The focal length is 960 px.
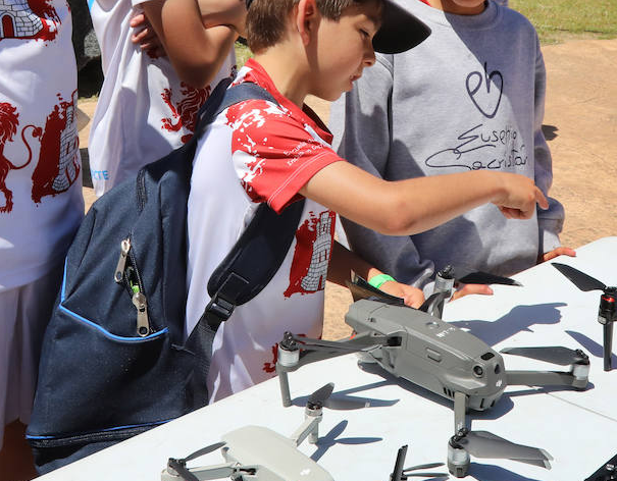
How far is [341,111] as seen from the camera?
2.27 metres

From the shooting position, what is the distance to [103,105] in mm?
2445

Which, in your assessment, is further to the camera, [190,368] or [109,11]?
[109,11]

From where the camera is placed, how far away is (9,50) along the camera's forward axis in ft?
6.05

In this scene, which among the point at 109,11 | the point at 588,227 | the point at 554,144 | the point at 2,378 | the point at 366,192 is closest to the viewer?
the point at 366,192

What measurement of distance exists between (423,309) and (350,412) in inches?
12.9

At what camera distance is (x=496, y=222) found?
7.44ft

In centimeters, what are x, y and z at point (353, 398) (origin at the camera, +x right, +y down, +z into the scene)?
(8, 26, 164)

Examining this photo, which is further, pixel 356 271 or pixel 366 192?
pixel 356 271

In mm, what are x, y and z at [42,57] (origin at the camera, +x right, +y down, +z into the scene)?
(-497, -350, 1896)

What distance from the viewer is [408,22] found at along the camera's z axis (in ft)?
6.63

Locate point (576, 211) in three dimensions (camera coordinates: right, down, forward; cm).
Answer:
(156, -16, 548)

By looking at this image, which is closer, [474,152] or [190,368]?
[190,368]

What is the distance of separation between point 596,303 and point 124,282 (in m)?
0.96

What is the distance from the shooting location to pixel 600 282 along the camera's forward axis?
194cm

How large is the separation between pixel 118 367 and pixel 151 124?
30.7 inches

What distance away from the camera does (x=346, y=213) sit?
167 cm

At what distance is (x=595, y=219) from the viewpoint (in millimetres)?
5377

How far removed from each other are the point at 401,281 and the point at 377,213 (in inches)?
26.0

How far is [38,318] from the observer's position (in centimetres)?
203

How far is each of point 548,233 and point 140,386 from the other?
1088mm

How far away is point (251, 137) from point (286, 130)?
0.06 m

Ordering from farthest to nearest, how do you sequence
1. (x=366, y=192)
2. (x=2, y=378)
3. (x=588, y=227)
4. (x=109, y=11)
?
(x=588, y=227), (x=109, y=11), (x=2, y=378), (x=366, y=192)
